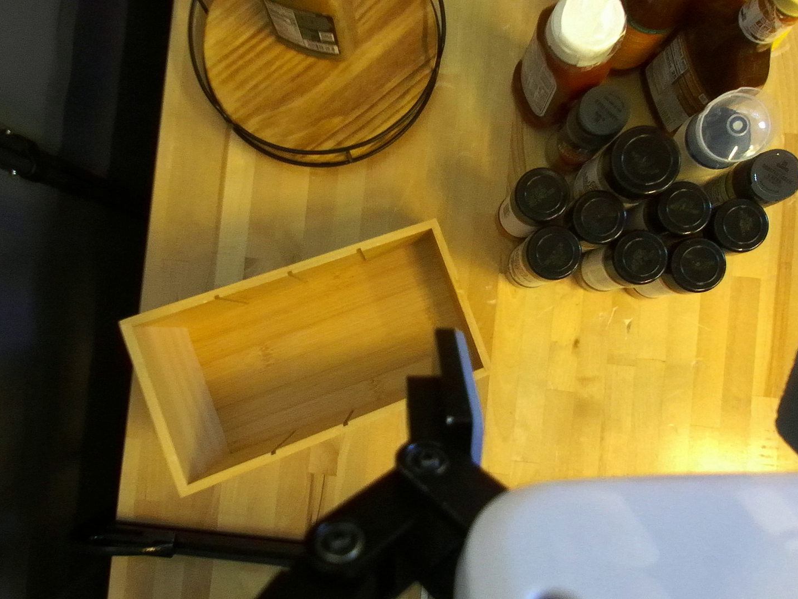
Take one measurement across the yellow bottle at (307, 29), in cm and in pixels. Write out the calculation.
Actual span ~ 7.4 cm
Edges: (274, 29), (356, 29)
Apparent span = 356 - 274 = 82 px
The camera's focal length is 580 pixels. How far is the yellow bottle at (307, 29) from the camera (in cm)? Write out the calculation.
Depth = focal length * actual span / apparent span = 580 * 7.4 / 82 = 52.3 cm
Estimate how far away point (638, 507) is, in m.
0.076
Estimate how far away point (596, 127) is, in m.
0.466
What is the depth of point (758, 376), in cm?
56.5
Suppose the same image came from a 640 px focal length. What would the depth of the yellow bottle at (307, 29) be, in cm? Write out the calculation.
Depth = focal length * actual span / apparent span = 640 * 7.4 / 82 = 57.8 cm
